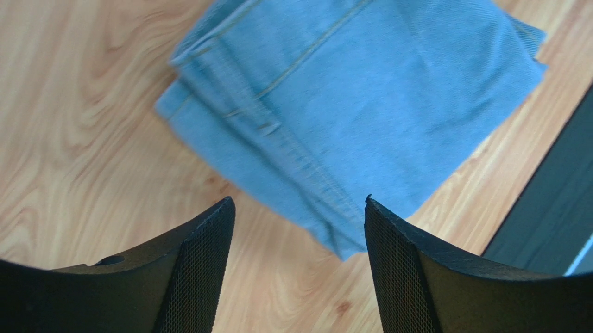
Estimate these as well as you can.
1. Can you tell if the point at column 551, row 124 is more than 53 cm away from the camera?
No.
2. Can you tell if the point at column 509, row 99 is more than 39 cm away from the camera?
No.
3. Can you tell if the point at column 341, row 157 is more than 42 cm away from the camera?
No.
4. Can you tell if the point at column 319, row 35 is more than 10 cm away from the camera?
Yes.
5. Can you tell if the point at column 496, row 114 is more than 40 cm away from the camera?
No.
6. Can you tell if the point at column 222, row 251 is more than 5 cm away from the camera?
Yes.
